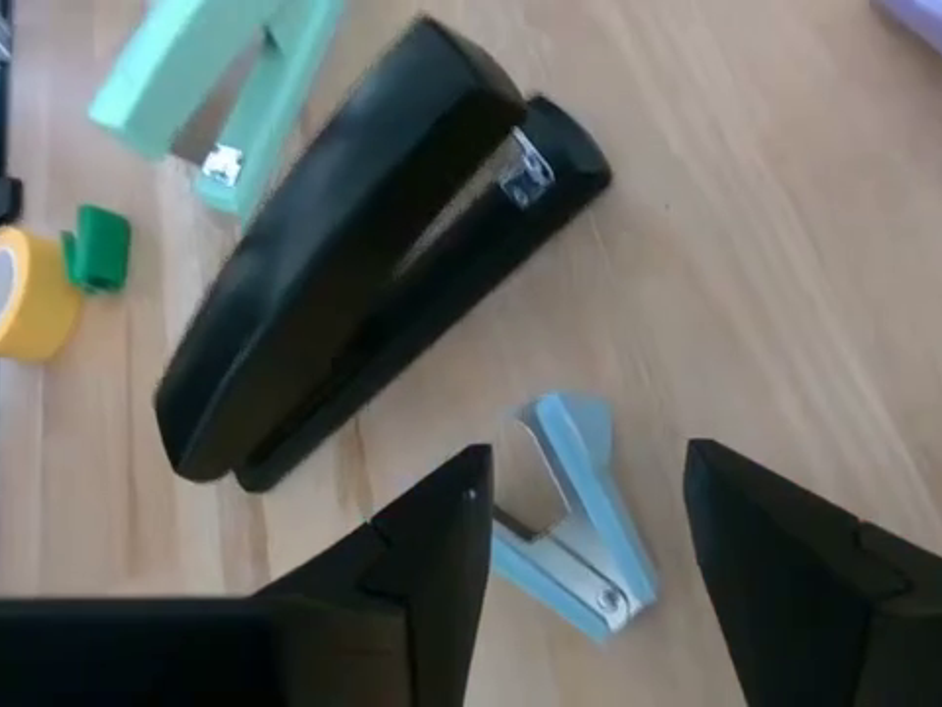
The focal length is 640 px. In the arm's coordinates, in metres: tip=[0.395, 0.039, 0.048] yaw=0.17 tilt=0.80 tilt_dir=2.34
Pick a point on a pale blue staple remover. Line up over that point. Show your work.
Pale blue staple remover: pixel (572, 541)
Going straight down, the gripper lands at: (676, 485)
Error right in the image ≈ -0.020 m
Error up in the image ≈ -0.013 m
Image right, in the arm's axes = (cos(yaw), sin(yaw)) = (cos(0.17), sin(0.17)) = (0.986, 0.169)
Image up, in the arm's axes = (-sin(yaw), cos(yaw)) = (-0.169, 0.986)
Move = error right * image right + error up * image up = -0.020 * (0.986, 0.169) + (-0.013) * (-0.169, 0.986) = (-0.018, -0.016) m
Goal = tip + move = (0.395, 0.039) + (-0.018, -0.016) = (0.377, 0.023) m
Distance to move = sqrt((-0.018)^2 + (-0.016)^2) = 0.024 m
Lined up to begin with (within 0.02 m)? 0.024 >= 0.02, so no
